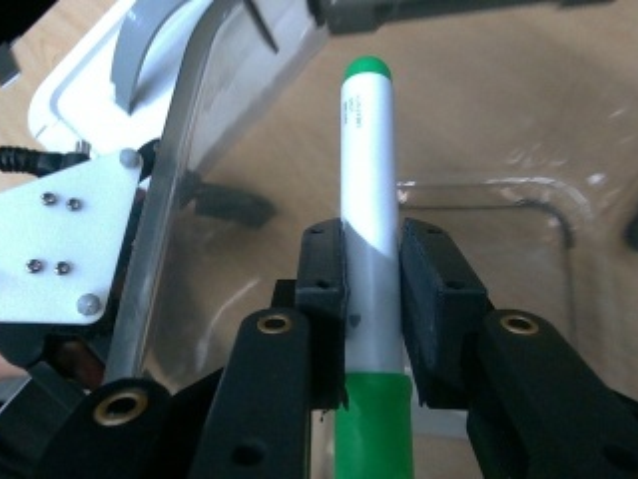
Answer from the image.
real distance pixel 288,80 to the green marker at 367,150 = 19.6 cm
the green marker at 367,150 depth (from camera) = 10.9 cm
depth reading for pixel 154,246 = 11.6 cm
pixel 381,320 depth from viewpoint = 9.1 cm
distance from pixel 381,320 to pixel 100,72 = 33.5 cm
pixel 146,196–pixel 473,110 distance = 18.9 cm
